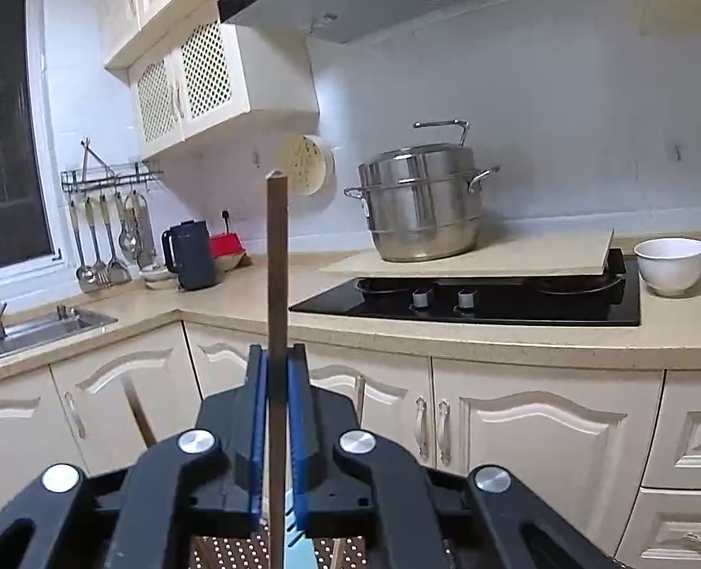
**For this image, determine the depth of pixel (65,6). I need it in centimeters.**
Close to 131cm.

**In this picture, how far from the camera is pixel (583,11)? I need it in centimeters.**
Maybe 84cm.

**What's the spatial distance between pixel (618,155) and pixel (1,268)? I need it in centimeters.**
Just about 206cm.

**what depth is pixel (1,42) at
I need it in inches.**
Somewhere near 46in.

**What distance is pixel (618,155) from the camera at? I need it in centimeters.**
That's 92cm.

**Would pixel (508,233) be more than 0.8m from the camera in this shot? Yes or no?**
Yes.

